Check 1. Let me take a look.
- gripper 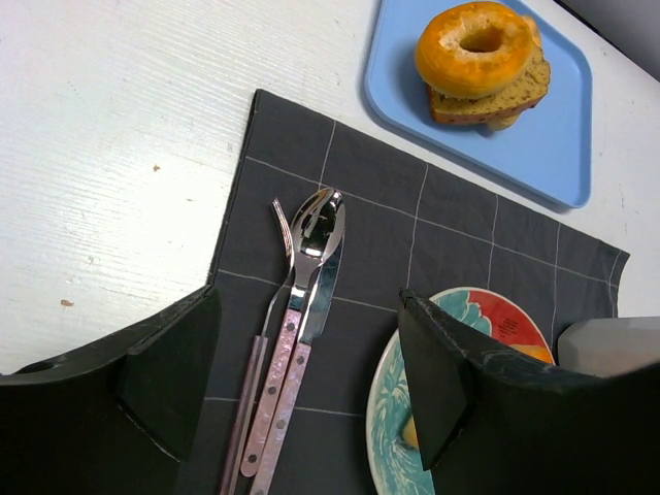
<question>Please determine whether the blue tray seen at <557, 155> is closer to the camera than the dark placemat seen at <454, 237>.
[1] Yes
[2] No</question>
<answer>[2]</answer>
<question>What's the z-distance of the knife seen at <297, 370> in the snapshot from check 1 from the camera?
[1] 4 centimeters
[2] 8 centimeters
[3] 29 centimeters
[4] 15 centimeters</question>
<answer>[3]</answer>
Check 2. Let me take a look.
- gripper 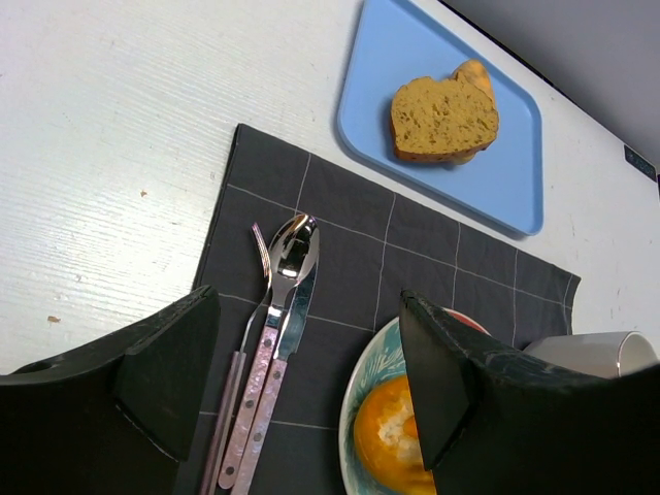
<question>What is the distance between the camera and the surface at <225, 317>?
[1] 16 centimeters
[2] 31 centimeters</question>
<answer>[2]</answer>
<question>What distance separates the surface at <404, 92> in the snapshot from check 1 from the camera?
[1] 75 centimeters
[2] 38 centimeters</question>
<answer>[2]</answer>
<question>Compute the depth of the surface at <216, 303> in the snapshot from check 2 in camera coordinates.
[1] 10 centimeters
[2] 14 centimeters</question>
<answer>[2]</answer>
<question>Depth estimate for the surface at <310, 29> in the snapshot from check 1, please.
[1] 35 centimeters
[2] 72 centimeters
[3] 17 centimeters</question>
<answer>[1]</answer>
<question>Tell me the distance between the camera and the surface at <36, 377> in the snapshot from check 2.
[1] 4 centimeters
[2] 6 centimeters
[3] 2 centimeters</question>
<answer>[2]</answer>
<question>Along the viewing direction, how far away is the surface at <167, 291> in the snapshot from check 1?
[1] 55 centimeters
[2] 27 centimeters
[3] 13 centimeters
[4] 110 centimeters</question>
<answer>[2]</answer>
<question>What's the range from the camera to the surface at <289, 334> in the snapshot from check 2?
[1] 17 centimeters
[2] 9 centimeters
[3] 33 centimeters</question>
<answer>[3]</answer>
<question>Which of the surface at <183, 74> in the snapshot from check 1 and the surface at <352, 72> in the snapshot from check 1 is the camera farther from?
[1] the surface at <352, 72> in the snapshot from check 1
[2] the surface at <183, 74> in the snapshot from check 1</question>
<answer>[1]</answer>
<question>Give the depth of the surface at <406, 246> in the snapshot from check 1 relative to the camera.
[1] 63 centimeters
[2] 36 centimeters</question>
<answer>[2]</answer>
